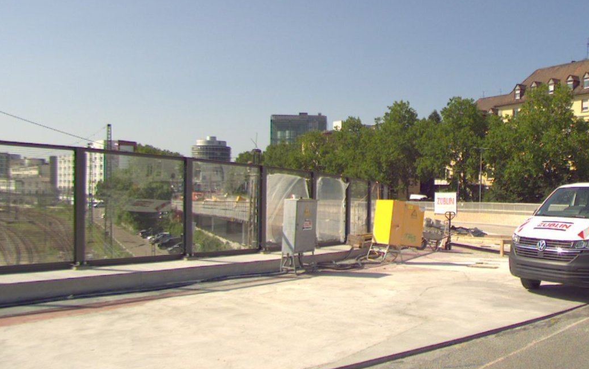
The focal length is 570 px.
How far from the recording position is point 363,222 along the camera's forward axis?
20212 millimetres

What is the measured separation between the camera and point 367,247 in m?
15.1

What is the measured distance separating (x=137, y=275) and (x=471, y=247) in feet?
44.3

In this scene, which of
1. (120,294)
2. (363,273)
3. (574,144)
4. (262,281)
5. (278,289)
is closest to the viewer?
(120,294)

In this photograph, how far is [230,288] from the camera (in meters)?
9.39

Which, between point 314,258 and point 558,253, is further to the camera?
point 314,258

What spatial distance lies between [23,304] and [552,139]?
65847 millimetres

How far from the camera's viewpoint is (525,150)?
67.7m

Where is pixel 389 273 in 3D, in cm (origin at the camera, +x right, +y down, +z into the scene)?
(196, 175, 1144)

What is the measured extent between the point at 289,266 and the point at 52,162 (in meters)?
4.41

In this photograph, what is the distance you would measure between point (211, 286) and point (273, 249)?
3.32m

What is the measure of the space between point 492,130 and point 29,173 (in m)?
71.9

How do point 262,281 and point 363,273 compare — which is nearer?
point 262,281

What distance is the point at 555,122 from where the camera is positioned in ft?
220

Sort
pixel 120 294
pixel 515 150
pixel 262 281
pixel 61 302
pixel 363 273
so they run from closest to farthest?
pixel 61 302 → pixel 120 294 → pixel 262 281 → pixel 363 273 → pixel 515 150

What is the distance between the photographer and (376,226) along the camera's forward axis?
45.5 ft

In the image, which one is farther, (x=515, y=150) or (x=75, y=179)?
(x=515, y=150)

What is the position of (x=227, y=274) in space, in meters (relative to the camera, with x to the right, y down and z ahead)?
(-1.17, 1.58, 10.58)

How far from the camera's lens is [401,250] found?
53.4 ft

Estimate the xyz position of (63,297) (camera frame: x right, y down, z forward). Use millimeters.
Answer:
(-3140, 1504, 8431)

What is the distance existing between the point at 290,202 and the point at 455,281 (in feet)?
11.6

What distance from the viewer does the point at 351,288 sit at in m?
9.53

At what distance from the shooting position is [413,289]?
377 inches
